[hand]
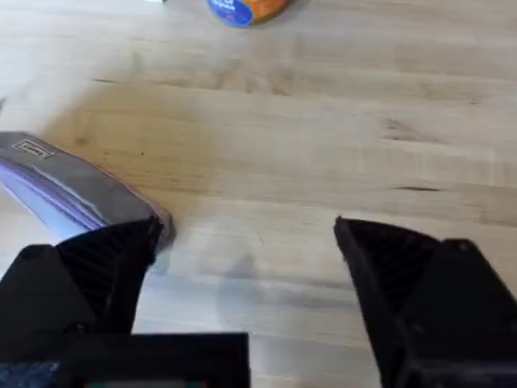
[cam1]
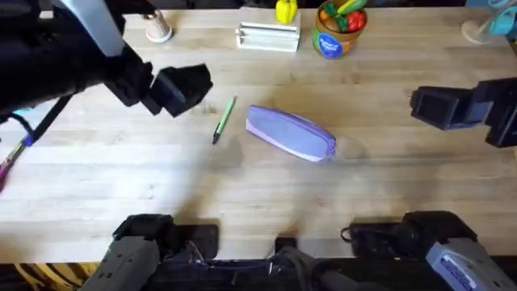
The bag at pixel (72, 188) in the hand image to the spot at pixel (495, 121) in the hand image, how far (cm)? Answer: 46.9
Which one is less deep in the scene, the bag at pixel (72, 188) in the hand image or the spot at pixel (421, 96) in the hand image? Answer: bag at pixel (72, 188) in the hand image
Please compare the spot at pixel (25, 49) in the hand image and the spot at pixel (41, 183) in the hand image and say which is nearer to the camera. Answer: spot at pixel (41, 183) in the hand image
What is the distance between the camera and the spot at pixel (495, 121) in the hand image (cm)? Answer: 47.1
